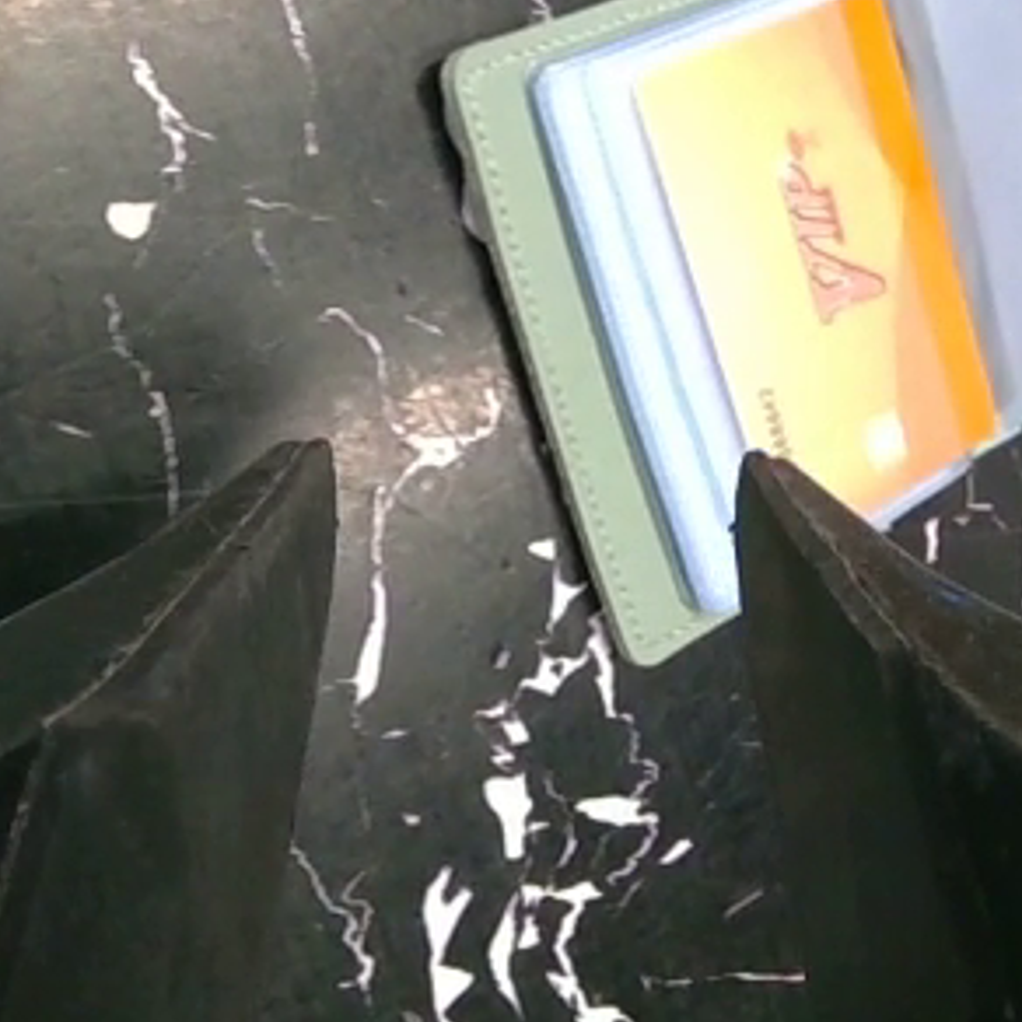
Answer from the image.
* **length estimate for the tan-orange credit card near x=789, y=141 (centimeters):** 9
